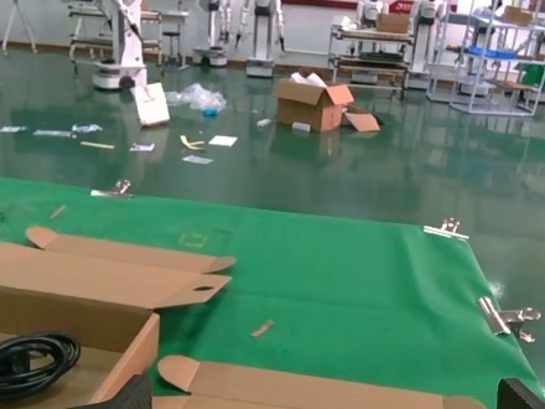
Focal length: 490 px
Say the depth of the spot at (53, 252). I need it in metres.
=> Depth: 0.67 metres.
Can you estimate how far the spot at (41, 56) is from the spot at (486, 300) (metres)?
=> I get 7.11 metres.
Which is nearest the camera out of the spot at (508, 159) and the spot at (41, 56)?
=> That's the spot at (508, 159).
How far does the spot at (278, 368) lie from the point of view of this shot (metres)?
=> Approximately 0.48 metres.
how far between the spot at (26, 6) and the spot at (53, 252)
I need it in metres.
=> About 7.09 metres apart.
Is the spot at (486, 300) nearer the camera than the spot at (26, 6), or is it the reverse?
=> The spot at (486, 300), I think.
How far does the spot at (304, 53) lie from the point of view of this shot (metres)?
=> Roughly 6.47 metres from the viewpoint.
